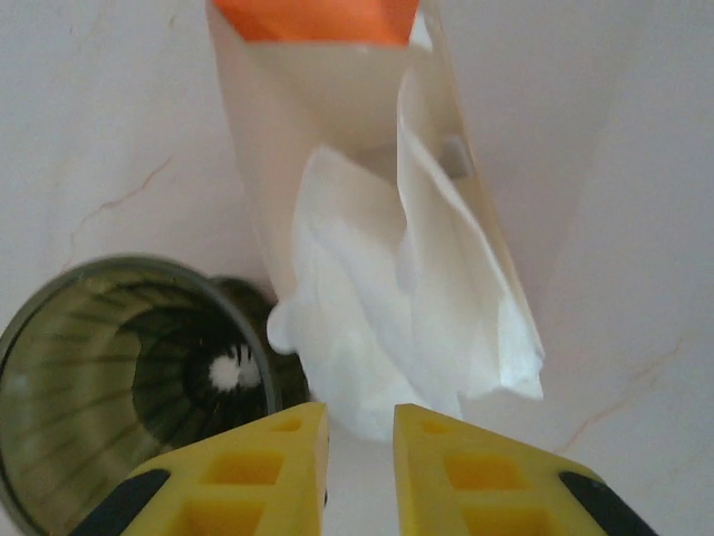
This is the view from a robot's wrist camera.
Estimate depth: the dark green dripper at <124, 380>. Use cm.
Roughly 18.8 centimeters
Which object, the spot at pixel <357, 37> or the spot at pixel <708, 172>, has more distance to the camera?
The spot at pixel <708, 172>
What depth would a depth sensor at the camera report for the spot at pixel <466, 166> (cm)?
Roughly 21.1 centimeters
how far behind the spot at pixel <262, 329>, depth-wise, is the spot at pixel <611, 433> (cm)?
Roughly 5.4 centimeters
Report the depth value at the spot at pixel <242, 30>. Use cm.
Roughly 10.7 centimeters
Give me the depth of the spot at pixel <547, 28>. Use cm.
Roughly 21.6 centimeters
